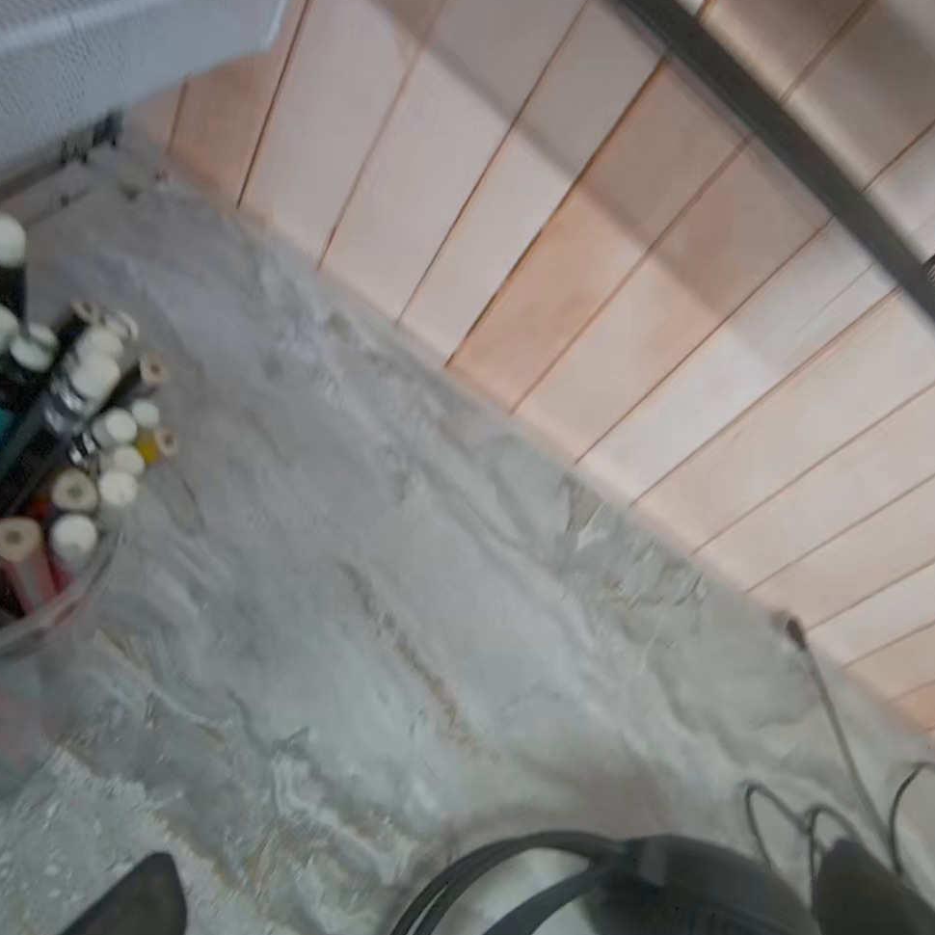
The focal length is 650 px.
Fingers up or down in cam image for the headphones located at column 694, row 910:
Down.
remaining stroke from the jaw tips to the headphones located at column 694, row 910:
12 centimetres.
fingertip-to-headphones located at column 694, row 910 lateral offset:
Right: 9 centimetres.
